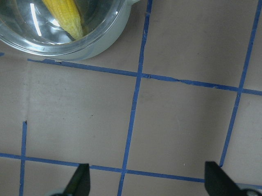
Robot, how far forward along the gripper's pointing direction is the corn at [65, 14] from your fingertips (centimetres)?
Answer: I'd say 17.6 cm.
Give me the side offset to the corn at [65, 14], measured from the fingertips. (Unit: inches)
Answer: 4.8 in to the left to line up with the corn at [65, 14].
